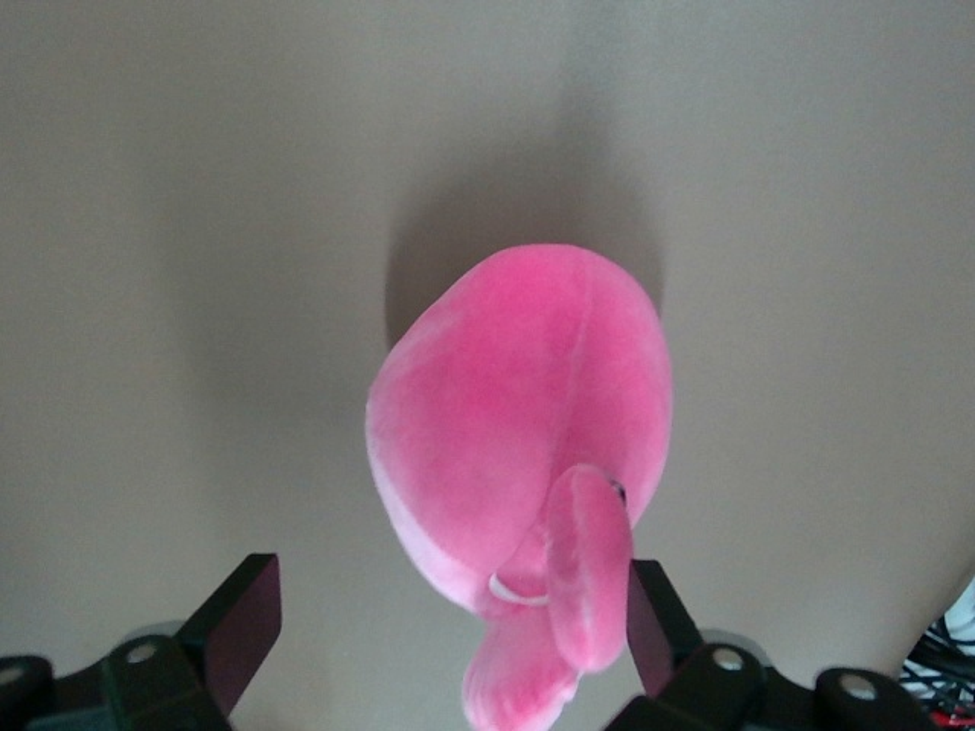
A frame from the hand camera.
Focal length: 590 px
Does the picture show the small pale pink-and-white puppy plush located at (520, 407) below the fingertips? no
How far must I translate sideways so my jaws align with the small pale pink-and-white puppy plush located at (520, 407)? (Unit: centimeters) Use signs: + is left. -2.1
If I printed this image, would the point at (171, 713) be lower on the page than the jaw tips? yes
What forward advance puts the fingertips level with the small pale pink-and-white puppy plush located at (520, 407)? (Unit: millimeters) 61
